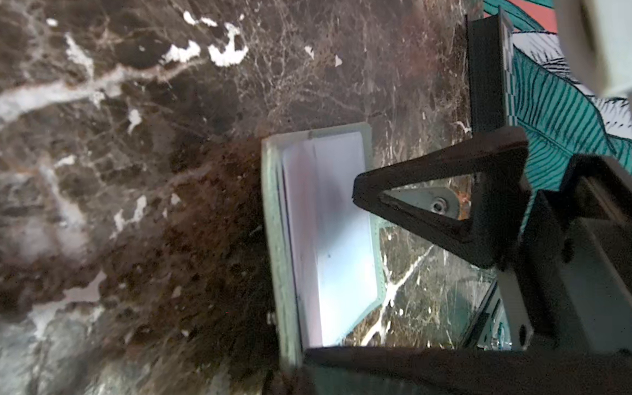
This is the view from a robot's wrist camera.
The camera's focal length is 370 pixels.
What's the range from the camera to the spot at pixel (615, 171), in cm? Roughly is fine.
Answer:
14 cm
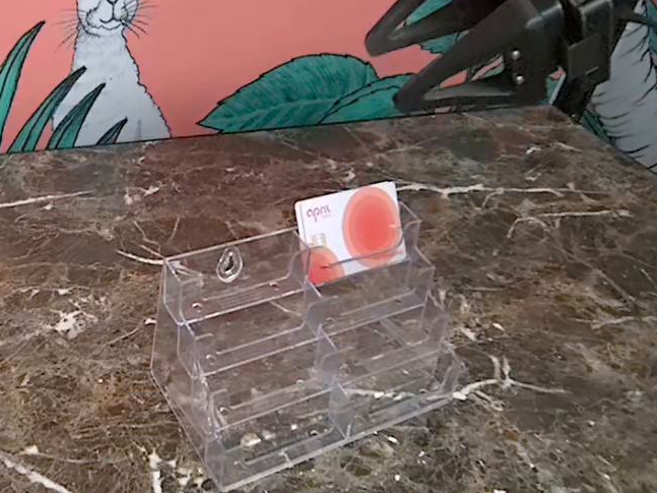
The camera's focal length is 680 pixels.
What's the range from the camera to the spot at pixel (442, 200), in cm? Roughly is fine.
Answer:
76 cm
